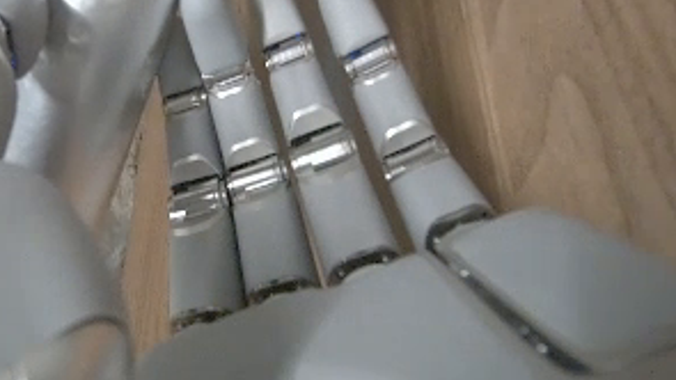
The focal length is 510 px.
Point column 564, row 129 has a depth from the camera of 188 mm.
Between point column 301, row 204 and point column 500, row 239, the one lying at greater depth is point column 301, row 204.
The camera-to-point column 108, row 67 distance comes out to 114 mm.
